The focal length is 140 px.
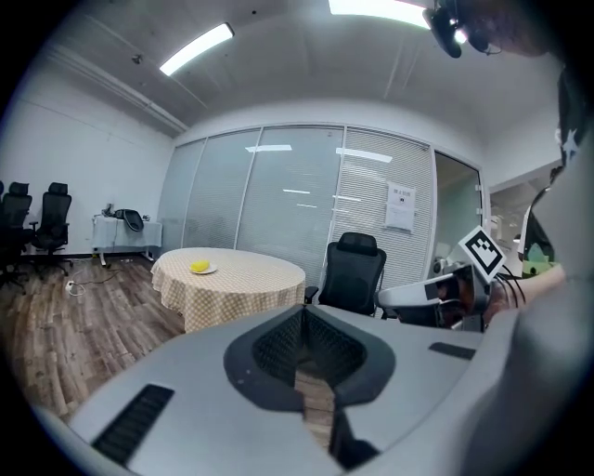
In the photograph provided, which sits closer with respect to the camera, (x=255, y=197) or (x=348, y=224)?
(x=348, y=224)

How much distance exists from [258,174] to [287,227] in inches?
30.25

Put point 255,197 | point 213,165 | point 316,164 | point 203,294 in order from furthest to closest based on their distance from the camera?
point 213,165 → point 255,197 → point 316,164 → point 203,294

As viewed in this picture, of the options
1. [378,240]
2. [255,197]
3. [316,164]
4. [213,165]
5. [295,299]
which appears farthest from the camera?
[213,165]

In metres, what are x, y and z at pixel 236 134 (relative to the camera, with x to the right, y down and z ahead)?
(-0.936, -1.541, 1.704)

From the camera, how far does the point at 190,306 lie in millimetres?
445

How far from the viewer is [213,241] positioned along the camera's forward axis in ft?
5.658

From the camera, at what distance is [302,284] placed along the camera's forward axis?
80.7cm

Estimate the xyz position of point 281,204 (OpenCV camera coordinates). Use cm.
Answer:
(-19.5, -37.7, 152.6)

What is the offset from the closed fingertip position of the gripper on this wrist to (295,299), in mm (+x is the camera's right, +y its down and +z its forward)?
(-28, 289, 627)

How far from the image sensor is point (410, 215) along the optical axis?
3.970 feet

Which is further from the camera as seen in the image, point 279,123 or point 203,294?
point 279,123

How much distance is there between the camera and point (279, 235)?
5.001 ft

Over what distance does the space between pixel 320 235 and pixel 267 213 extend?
25.48 inches

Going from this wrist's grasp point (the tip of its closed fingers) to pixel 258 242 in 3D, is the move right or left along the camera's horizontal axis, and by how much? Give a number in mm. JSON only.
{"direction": "left", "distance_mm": 478}

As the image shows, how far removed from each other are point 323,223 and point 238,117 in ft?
6.912

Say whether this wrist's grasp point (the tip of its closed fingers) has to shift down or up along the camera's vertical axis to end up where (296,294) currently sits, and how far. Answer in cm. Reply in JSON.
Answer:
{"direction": "down", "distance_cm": 25.9}

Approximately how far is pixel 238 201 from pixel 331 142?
1.328 meters

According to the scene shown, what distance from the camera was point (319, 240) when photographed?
142.8 centimetres

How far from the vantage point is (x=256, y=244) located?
1.587m

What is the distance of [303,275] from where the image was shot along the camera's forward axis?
0.968 meters

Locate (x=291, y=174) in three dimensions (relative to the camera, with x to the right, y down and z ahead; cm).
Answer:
(-8.3, -72.1, 150.6)

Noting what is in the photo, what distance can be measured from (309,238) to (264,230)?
1.740 feet

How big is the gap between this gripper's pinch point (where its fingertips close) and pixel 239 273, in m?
0.749

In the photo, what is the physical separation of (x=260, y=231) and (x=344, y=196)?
3.293 ft

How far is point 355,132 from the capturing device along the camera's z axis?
1349 millimetres

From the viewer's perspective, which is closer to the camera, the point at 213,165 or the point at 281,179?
the point at 281,179
